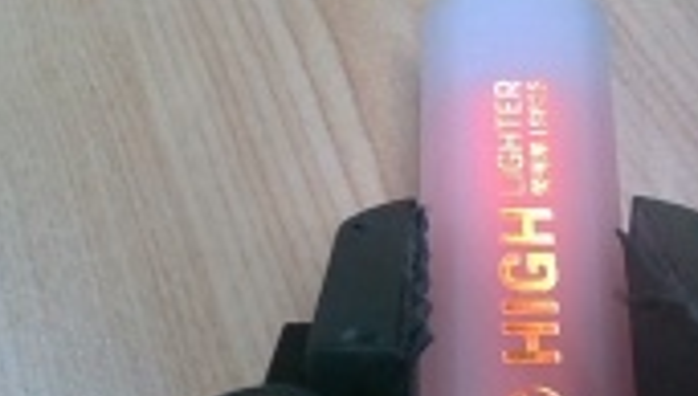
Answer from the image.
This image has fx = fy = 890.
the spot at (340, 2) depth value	0.138m
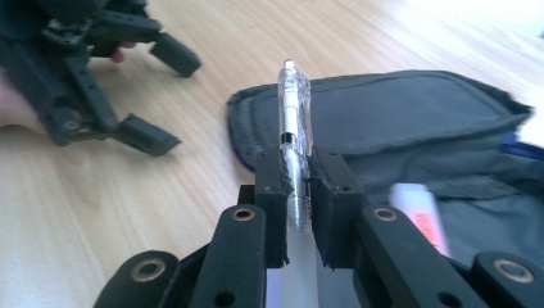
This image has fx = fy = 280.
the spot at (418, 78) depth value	0.243m
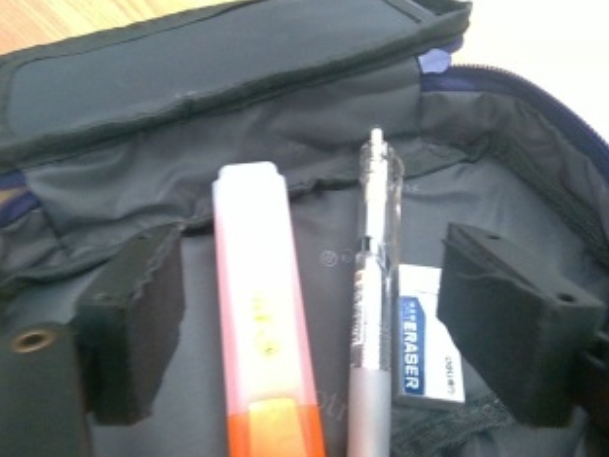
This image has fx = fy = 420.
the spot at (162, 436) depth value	0.120m
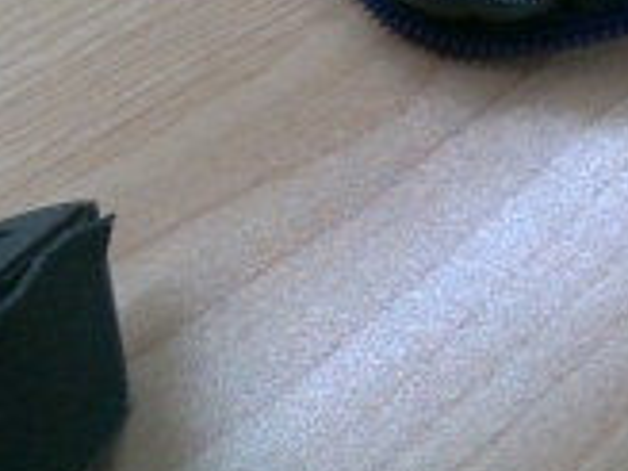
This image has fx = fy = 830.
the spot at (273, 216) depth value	0.107m
